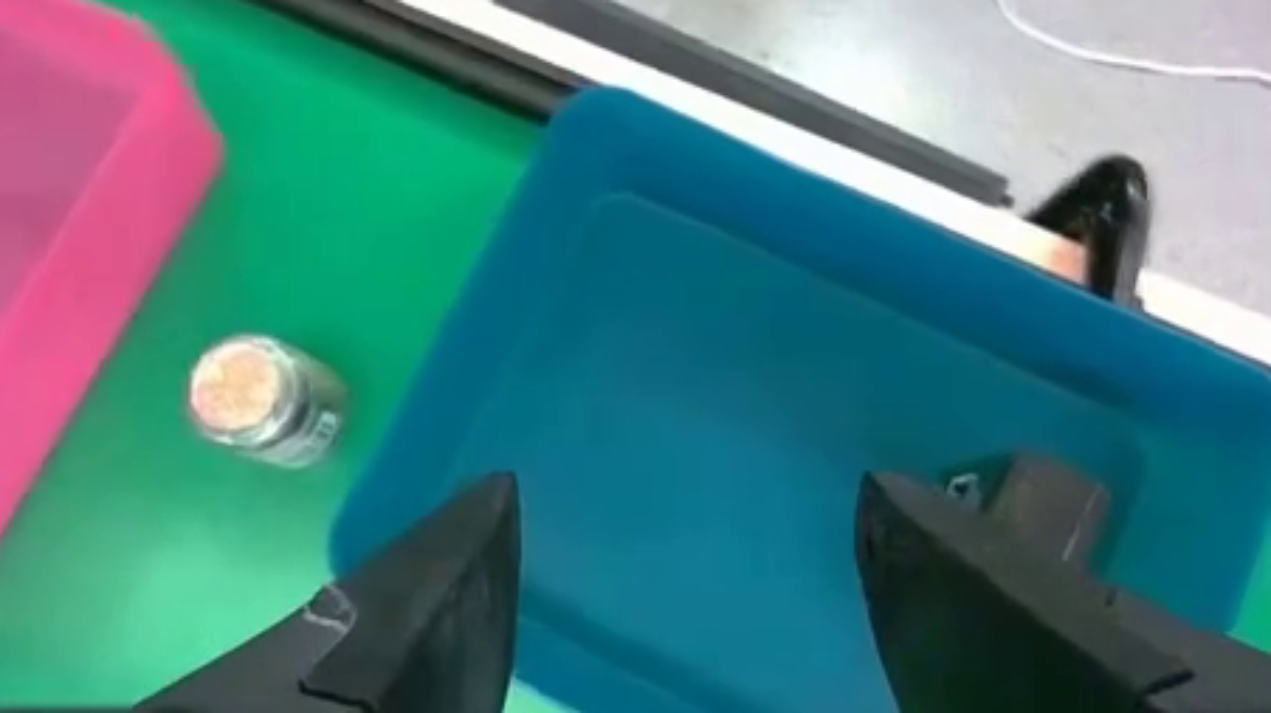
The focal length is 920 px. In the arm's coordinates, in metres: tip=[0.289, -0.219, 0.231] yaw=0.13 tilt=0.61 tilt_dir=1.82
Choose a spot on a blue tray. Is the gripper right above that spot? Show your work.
Blue tray: pixel (714, 426)
Spot straight below the gripper: (705, 572)
Gap right in the image ≈ 0.005 m
Gap up in the image ≈ 0.054 m
Image right, in the arm's axes = (cos(yaw), sin(yaw)) = (cos(0.13), sin(0.13)) = (0.992, 0.130)
Image up, in the arm's axes = (-sin(yaw), cos(yaw)) = (-0.130, 0.992)
Move = gap right * image right + gap up * image up = 0.005 * (0.992, 0.130) + 0.054 * (-0.130, 0.992) = (-0.002, 0.054) m
Goal = tip + move = (0.289, -0.219) + (-0.002, 0.054) = (0.287, -0.165) m
Distance to move = sqrt((-0.002)^2 + 0.054^2) = 0.054 m
Lined up (within 0.02 m)? 0.054 >= 0.02, so no
